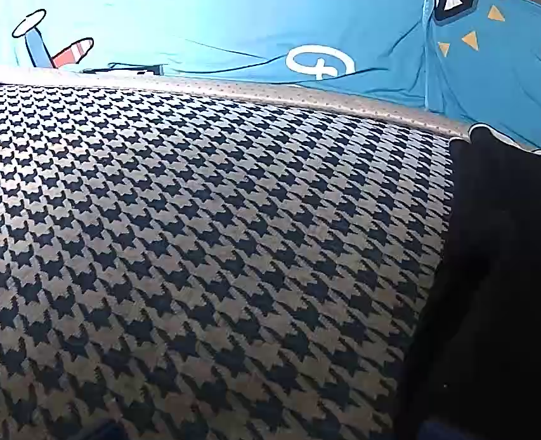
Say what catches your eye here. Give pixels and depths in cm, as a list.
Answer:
- sofa seat [153,268]: 26.2 cm
- bright blue printed back cushions [203,21]: 53.2 cm

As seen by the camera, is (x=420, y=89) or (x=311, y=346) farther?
(x=420, y=89)

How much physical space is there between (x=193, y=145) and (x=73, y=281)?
184mm

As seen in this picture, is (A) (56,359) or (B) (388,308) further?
(B) (388,308)

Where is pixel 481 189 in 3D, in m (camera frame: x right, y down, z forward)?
(0.157, -0.028, 0.331)

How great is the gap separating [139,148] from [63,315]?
20.1 centimetres

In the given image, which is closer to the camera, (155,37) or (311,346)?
(311,346)

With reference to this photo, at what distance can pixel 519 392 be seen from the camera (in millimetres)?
190

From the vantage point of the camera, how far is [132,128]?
42.6cm

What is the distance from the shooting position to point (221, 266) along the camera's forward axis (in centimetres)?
26.6

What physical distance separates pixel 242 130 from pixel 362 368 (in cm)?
27.3

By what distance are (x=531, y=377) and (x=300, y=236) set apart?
0.528 ft

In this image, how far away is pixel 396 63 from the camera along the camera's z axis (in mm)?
489

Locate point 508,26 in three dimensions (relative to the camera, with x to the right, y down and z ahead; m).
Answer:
(0.258, -0.227, 0.449)

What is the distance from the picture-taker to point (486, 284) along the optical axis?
0.253 m

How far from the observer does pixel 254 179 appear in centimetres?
35.3

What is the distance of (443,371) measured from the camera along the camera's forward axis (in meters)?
0.199

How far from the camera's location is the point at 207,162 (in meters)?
0.373
